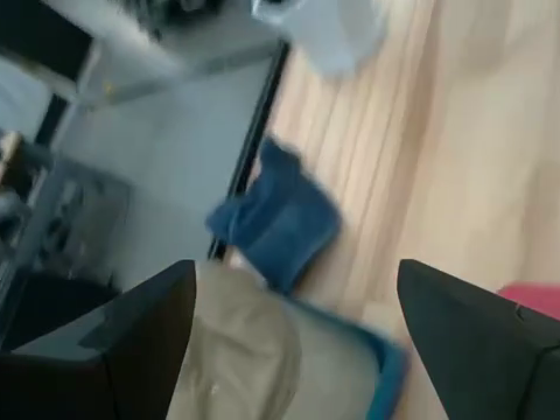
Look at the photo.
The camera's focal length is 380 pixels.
wrist view, how much up or down to line the jaws with the tan hat located at column 240, row 362? Round it. -> down 20 cm
Forward gap along the tool axis between gripper tips and the tan hat located at column 240, row 362? Round it. -> 19 cm
To grab the tan hat located at column 240, row 362, do I steer left or right? -> left
